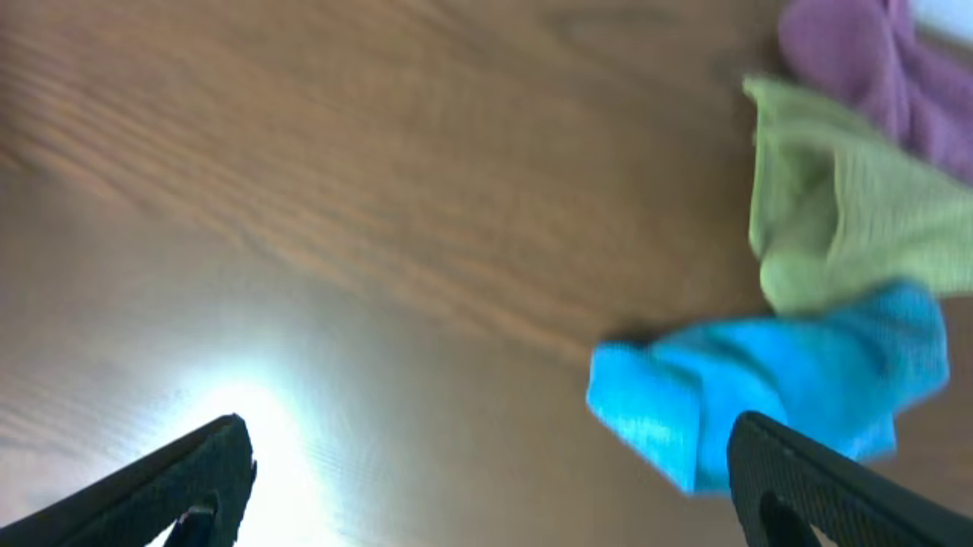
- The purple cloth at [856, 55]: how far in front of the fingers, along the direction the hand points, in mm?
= 301
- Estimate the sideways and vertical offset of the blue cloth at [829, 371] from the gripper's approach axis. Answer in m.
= right by 0.230; down by 0.125
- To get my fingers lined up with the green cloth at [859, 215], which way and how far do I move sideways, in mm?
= right by 222
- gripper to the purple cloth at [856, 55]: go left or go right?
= right
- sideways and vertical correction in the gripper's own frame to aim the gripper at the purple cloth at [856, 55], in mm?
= right by 258; up by 67
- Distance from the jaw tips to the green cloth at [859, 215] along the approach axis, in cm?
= 20.6
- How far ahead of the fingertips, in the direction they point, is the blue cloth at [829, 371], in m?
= 0.199
